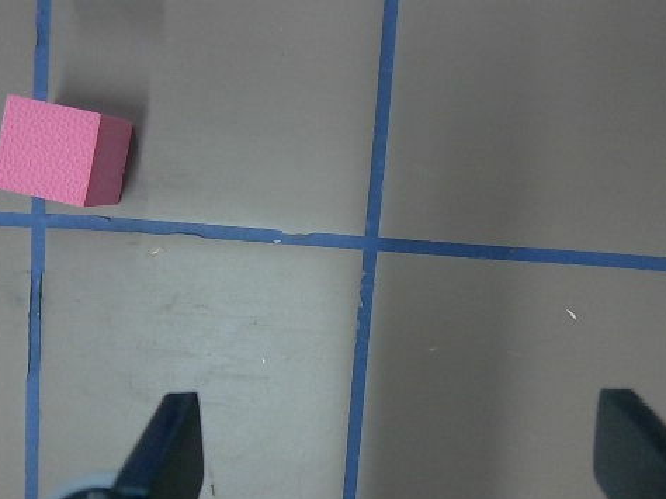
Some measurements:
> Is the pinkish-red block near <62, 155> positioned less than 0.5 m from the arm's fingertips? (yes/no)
Yes.
